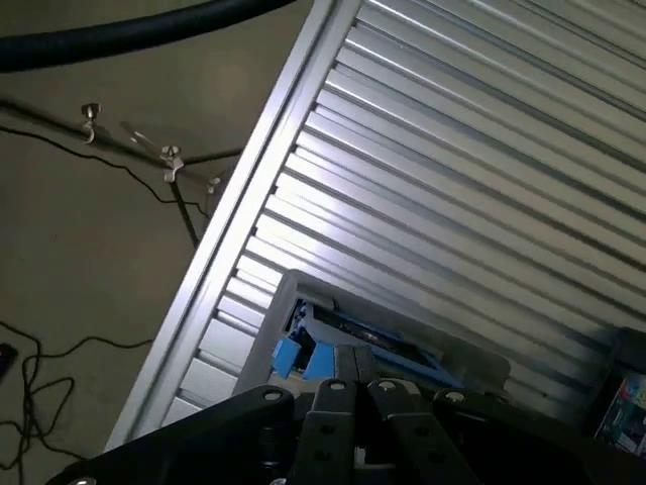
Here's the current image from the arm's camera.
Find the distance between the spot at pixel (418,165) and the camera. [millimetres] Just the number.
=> 347
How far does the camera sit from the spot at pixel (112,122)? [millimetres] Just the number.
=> 1218
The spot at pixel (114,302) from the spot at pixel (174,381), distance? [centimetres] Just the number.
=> 98.2
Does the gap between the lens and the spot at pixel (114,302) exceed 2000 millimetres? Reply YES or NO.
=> NO.
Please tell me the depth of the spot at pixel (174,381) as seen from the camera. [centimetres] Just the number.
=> 35.2
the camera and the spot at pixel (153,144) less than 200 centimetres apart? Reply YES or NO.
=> YES.
